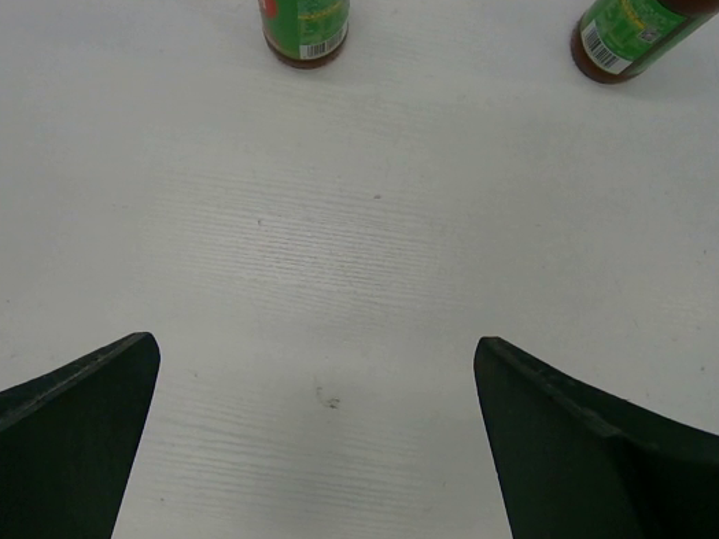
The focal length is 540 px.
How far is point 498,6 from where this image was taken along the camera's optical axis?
13.90 inches

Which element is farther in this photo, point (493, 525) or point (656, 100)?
point (656, 100)

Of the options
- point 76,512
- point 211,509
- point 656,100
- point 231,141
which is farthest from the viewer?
point 656,100

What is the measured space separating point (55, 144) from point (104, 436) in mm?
273

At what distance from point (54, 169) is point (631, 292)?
0.365 metres

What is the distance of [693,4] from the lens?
26.8 cm

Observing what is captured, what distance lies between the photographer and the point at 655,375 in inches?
13.17

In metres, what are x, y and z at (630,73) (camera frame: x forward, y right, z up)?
(0.336, 0.166, 0.120)

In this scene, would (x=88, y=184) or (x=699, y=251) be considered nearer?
(x=88, y=184)

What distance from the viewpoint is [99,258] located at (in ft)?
1.040

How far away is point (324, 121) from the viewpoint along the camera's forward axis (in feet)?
1.103

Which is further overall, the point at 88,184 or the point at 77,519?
the point at 88,184

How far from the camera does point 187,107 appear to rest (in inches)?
13.02

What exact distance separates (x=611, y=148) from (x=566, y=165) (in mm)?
32

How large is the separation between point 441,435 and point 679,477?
26.9 cm

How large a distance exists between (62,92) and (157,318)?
0.506 feet

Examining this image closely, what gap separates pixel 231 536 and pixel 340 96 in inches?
10.82

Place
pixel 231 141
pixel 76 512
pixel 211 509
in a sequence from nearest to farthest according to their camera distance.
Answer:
pixel 76 512 → pixel 211 509 → pixel 231 141

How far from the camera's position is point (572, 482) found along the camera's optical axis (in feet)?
0.295

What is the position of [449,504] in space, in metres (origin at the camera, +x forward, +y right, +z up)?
(0.317, 0.053, -0.140)

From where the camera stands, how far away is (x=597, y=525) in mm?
81

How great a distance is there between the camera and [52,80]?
1.071 feet

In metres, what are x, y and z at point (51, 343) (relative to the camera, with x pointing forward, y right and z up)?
(0.310, -0.184, -0.044)
